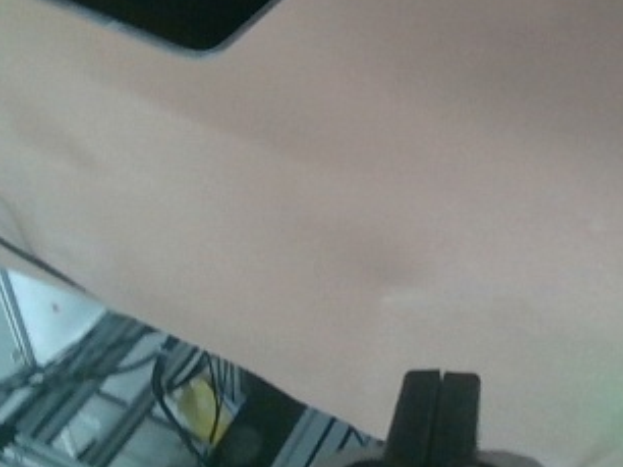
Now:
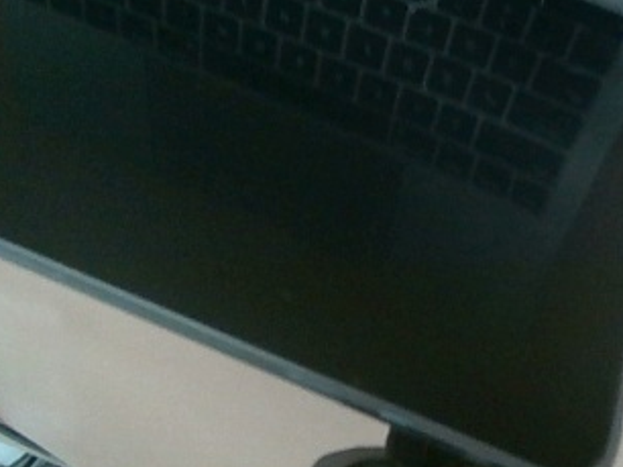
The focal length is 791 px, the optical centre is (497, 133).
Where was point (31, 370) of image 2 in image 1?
[54, 209]
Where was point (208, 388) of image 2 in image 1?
[183, 212]
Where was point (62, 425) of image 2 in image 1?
[82, 258]
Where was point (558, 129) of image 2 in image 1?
out of view
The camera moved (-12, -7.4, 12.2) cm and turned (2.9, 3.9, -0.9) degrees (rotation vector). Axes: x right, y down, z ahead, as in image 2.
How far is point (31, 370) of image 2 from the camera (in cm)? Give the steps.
In image 1: (54, 209)
Lens distortion: small
With the camera's turn undone = (54, 209) rotated by (-2.9, -3.9, 0.9) degrees = (-24, 246)
Shift in y = 246 - 370 = -124 px
Pixels from centre = 246 - 133 = 113 px
Depth = (focal length * move down - pixels from centre * move ahead) / shift = (791 * (-7.4) - 113 * 12.2) / (-124) = (-5853.4 - 1378.6) / (-124) = -7232 / (-124) = 58.3 cm
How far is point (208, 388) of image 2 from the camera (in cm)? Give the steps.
In image 1: (183, 212)
Lens distortion: small
With the camera's turn undone = (183, 212) rotated by (-2.9, -3.9, 0.9) degrees = (115, 250)
Shift in y = 250 - 388 = -138 px
Pixels from centre = 250 - 133 = 117 px
Depth = (focal length * move down - pixels from centre * move ahead) / shift = (791 * (-7.4) - 117 * 12.2) / (-138) = (-5853.4 - 1427.4) / (-138) = -7280.8 / (-138) = 52.8 cm
